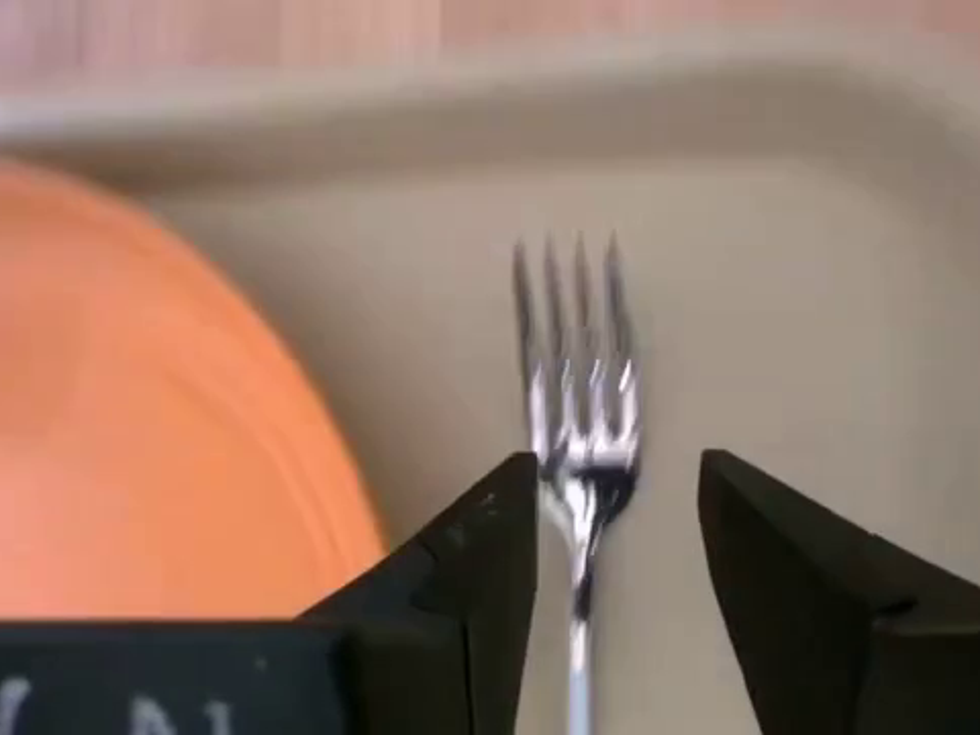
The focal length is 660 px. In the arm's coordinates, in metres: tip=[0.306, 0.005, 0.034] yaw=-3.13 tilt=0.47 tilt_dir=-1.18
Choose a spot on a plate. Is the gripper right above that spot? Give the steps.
Plate: at (84, 409)
Spot straight below the gripper: (638, 473)
Gap right in the picture: about -0.149 m
Gap up in the picture: about 0.016 m
Picture right, in the arm's axes = (cos(yaw), sin(yaw)) = (cos(-3.13), sin(-3.13)) = (-1.000, -0.012)
Picture up, in the arm's axes = (-sin(yaw), cos(yaw)) = (0.012, -1.000)
Move = gap right * picture right + gap up * picture up = -0.149 * (-1.000, -0.012) + 0.016 * (0.012, -1.000) = (0.149, -0.014) m
Target = tip + move = (0.306, 0.005) + (0.149, -0.014) = (0.455, -0.009) m
Distance to move = sqrt(0.149^2 + (-0.014)^2) = 0.150 m
Lined up (within 0.02 m)? 0.150 >= 0.02, so no
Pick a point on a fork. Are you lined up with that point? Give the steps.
Fork: at (578, 378)
Spot straight below the gripper: (638, 473)
Gap right in the picture: about -0.013 m
Gap up in the picture: about 0.022 m
Picture right, in the arm's axes = (cos(yaw), sin(yaw)) = (cos(-3.13), sin(-3.13)) = (-1.000, -0.012)
Picture up, in the arm's axes = (-sin(yaw), cos(yaw)) = (0.012, -1.000)
Move = gap right * picture right + gap up * picture up = -0.013 * (-1.000, -0.012) + 0.022 * (0.012, -1.000) = (0.013, -0.022) m
Target = tip + move = (0.306, 0.005) + (0.013, -0.022) = (0.319, -0.017) m
Distance to move = sqrt(0.013^2 + (-0.022)^2) = 0.026 m
Lined up (within 0.02 m)? 0.026 >= 0.02, so no
